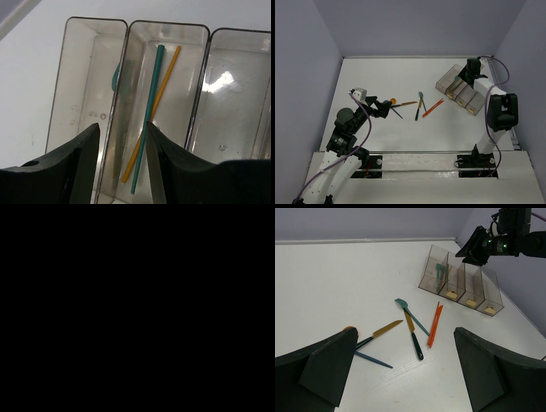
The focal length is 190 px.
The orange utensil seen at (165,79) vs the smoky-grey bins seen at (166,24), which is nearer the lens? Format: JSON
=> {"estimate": "smoky-grey bins"}
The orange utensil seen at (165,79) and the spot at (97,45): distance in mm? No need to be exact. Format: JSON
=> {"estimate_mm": 113}
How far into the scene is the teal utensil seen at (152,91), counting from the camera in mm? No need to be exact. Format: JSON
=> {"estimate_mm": 244}
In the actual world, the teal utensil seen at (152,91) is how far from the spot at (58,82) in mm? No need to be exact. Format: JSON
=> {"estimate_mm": 114}
